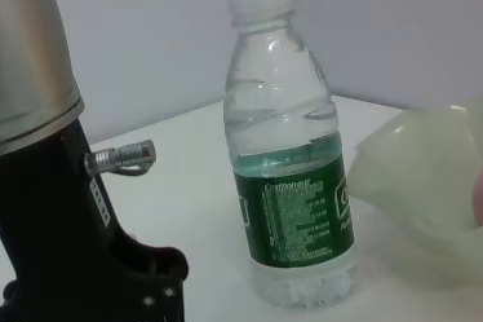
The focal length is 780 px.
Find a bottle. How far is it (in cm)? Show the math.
Position in the image: (279, 110)
Endpoints: (230, 152), (338, 134)
Size in pixels = sqrt((338 - 230)^2 + (152 - 134)^2) = 109 px
Real size: about 5.7 cm
Depth = focal length * real size / size in pixels = 780 * 5.7 / 109 = 40.8 cm
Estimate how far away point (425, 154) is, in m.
0.507
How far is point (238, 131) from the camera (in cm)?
41.1
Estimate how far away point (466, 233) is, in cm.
38.1
